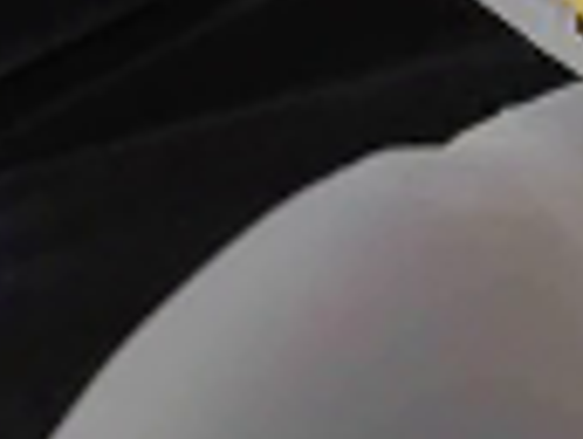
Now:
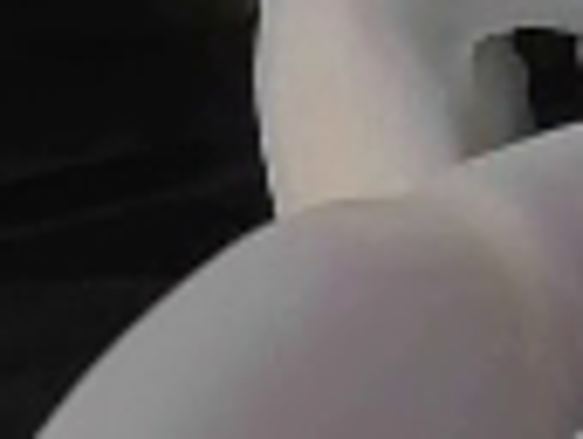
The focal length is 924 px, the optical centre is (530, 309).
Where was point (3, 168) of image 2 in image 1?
[22, 51]
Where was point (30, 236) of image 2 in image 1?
[59, 110]
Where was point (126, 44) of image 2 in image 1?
out of view
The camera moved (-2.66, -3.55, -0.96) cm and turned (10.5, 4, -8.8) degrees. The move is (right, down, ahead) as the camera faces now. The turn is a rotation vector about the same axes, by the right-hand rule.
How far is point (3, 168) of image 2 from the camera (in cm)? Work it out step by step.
In image 1: (22, 51)
Lens distortion: too large to triangulate
Depth ≈ 140.7 cm
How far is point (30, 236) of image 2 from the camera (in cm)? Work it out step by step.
In image 1: (59, 110)
Lens distortion: too large to triangulate
Depth ≈ 140.8 cm
